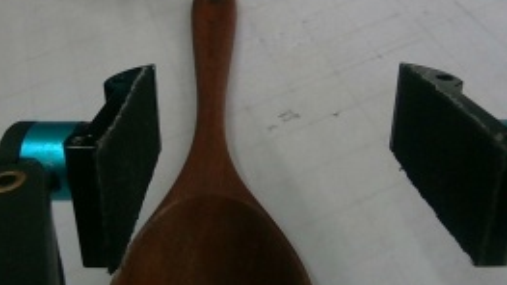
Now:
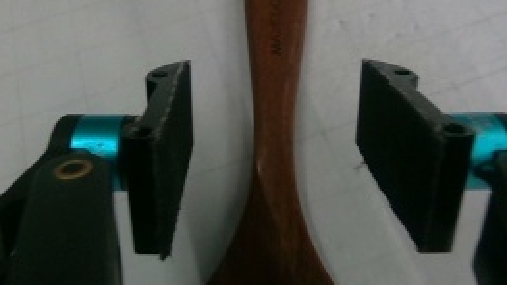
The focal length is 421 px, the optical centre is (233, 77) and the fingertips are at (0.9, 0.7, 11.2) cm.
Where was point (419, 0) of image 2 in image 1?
[313, 21]
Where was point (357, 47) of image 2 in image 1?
[271, 53]
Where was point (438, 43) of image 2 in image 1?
[326, 47]
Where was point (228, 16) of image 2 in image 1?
[181, 40]
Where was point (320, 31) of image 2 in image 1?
[246, 46]
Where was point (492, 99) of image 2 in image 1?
[360, 78]
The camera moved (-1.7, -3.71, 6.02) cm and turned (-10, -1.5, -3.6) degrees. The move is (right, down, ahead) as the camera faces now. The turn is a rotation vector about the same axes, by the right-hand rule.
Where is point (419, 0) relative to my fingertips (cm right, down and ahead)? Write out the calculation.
Same point in image 1: (313, 21)
Lens distortion: small
Corrected for the turn = (313, 21) rotated by (10, 1.5, 3.6) degrees = (334, -51)
Shift in x = 334 - 419 = -85 px
Pixels from centre = 334 - 233 = 101 px
Depth = (focal length · move right - pixels from centre · move ahead) / shift = (421 · (-1.7) - 101 · 6.02) / (-85) = (-715.7 - 608.02) / (-85) = -1323.72 / (-85) = 15.6 cm
Right of the camera = (x - centre x) · depth / focal length = (419 - 233) · 15.6 / 421 = 6.9 cm
Down from the camera = (y - centre y) · depth / focal length = (0 - 77) · 15.6 / 421 = -2.9 cm
From the fingertips = (right, down, depth) - fingertips = (6.9, -2.9, 15.6) - (0.9, 0.7, 11.2) = (6.0, -3.6, 4.4) cm
Would the fingertips close on that exact spot? no
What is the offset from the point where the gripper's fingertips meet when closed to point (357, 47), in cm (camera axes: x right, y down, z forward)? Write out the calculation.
Same point in image 1: (271, 53)
Lens distortion: small
Corrected for the turn = (271, 53) rotated by (10, 1.5, 3.6) degrees = (287, -19)
Shift in x = 287 - 357 = -70 px
Pixels from centre = 287 - 233 = 54 px
Depth = (focal length · move right - pixels from centre · move ahead) / shift = (421 · (-1.7) - 54 · 6.02) / (-70) = (-715.7 - 325.08) / (-70) = -1040.78 / (-70) = 14.9 cm
Right of the camera = (x - centre x) · depth / focal length = (357 - 233) · 14.9 / 421 = 4.4 cm
Down from the camera = (y - centre y) · depth / focal length = (47 - 77) · 14.9 / 421 = -1.1 cm
From the fingertips = (right, down, depth) - fingertips = (4.4, -1.1, 14.9) - (0.9, 0.7, 11.2) = (3.5, -1.8, 3.7) cm
Would the fingertips close on that exact spot? no
